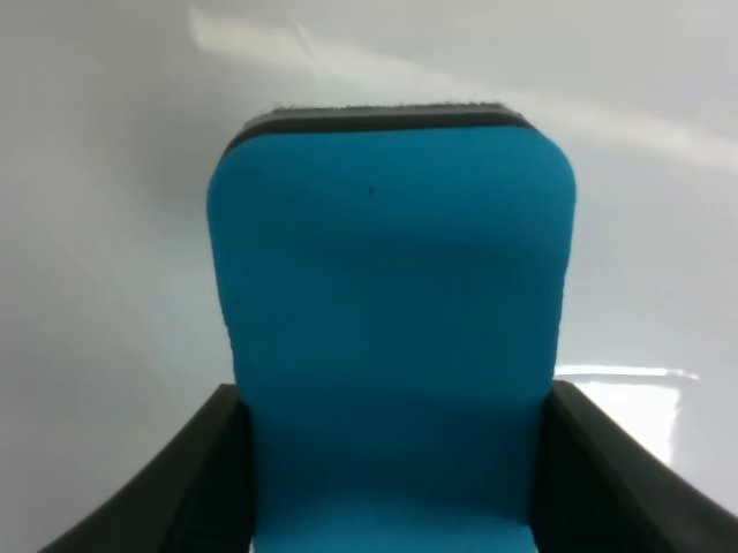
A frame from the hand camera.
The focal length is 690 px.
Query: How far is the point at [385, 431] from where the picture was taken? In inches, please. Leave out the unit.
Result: 4.3
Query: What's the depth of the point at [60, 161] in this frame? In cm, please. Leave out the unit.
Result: 25.4
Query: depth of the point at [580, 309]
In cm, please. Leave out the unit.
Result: 26.0
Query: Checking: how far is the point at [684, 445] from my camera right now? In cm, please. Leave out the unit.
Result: 27.8
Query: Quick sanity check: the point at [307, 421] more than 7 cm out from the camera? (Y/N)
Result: Y
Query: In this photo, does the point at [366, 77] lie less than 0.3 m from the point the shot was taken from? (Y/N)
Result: Y
